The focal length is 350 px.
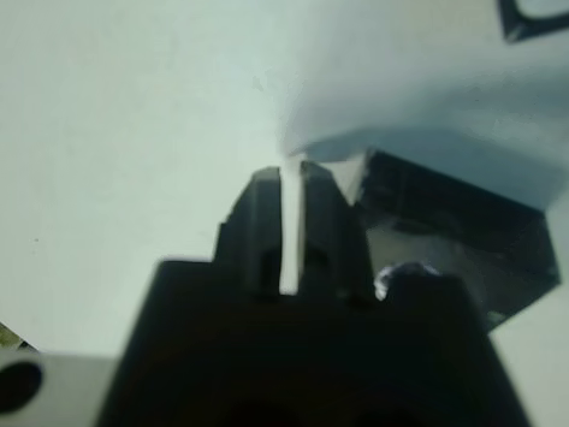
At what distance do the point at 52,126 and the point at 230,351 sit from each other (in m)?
0.15

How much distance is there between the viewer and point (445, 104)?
0.09 metres

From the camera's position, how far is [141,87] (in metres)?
0.12

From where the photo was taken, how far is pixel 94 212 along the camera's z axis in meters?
0.19

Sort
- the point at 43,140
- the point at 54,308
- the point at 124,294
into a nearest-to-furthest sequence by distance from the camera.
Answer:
the point at 43,140, the point at 124,294, the point at 54,308

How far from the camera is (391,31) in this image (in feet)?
0.28

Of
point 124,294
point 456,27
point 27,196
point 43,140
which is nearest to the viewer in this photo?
point 456,27

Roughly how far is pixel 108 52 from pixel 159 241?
97 mm

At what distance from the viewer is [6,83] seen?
0.14m

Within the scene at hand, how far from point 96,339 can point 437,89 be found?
14.59 inches

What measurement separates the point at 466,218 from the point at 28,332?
0.51 m

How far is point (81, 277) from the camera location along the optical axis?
25.5 cm

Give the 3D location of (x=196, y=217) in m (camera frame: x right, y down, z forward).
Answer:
(-0.040, 0.002, 0.160)

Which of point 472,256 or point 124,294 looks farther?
point 124,294

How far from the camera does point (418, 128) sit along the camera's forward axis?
0.320 ft

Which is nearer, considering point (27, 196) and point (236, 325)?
point (236, 325)

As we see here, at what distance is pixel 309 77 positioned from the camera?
0.10 m

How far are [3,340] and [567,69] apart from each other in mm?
2099

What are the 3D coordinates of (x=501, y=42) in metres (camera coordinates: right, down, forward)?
(0.048, -0.038, 0.078)

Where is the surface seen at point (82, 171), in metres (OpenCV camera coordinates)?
(-0.095, -0.020, 0.166)

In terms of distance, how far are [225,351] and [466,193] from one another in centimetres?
8.2

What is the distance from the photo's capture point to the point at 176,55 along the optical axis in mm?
109

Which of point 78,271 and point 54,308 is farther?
point 54,308
